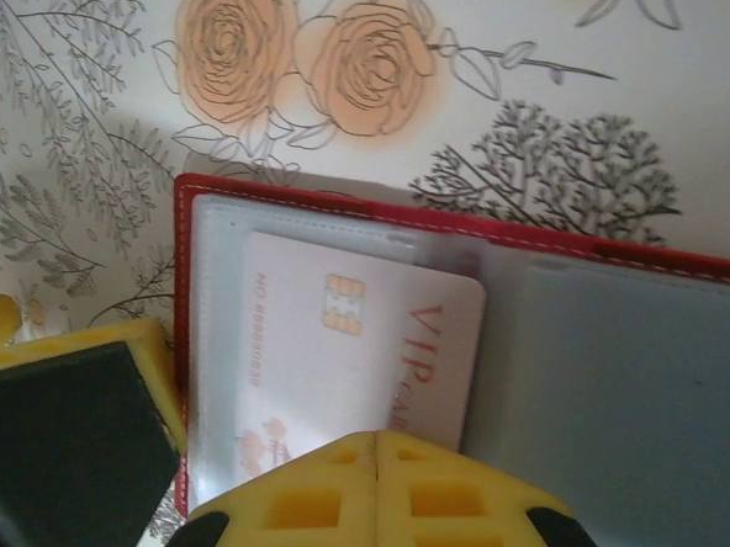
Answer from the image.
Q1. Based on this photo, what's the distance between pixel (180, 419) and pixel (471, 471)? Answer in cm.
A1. 8.1 centimeters

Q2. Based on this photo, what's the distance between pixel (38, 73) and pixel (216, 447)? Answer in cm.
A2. 13.8 centimeters

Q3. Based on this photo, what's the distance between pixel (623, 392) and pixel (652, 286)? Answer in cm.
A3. 1.9 centimeters

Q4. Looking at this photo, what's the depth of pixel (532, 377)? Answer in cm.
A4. 8.8 centimeters

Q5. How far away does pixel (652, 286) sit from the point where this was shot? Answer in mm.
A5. 76 millimeters

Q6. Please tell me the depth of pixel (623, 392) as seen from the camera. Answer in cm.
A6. 8.1 centimeters

